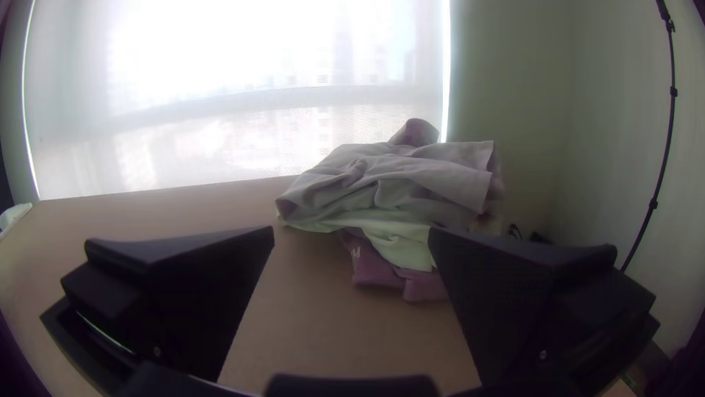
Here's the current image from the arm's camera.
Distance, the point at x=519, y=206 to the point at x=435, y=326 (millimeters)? About 1209 millimeters
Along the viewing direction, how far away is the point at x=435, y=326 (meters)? About 0.192 meters
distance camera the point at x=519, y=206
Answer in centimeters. About 110.3 centimeters
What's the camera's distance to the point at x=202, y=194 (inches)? About 17.9 inches
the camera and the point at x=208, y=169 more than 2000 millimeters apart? No
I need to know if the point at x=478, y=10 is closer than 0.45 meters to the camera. No
